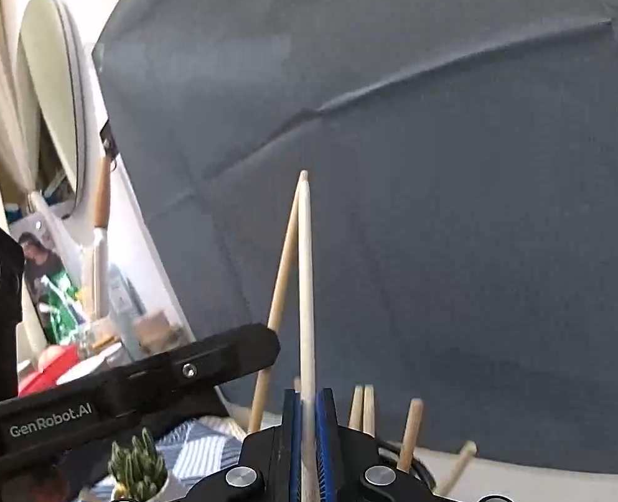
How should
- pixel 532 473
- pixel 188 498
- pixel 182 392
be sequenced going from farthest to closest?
1. pixel 532 473
2. pixel 182 392
3. pixel 188 498

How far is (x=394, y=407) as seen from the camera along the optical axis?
1.070 ft

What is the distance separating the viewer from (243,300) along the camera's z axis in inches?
16.80

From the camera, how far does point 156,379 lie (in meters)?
0.112

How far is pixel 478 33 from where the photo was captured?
177 mm

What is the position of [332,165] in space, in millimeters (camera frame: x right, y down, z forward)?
(17, -63, 278)

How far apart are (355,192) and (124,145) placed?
1.289 ft

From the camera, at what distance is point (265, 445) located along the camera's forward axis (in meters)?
0.085

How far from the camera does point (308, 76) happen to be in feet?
0.863

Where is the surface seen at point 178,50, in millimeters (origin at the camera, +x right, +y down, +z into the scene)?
(-133, -216, 348)

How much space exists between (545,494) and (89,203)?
2.765 feet

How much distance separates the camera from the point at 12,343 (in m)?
0.135

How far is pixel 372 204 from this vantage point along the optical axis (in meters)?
0.268

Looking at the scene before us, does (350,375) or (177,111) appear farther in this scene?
(177,111)

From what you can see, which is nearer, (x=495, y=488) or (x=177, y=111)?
(x=495, y=488)

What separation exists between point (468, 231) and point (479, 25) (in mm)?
128

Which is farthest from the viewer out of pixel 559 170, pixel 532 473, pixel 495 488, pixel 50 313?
pixel 50 313

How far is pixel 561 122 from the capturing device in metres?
0.165

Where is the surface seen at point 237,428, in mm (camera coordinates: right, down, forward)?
(-110, 269, 535)

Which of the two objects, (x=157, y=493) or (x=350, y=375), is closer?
(x=157, y=493)

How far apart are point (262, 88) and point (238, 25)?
66mm

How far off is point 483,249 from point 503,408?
0.416 feet

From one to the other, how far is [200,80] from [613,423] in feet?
1.491
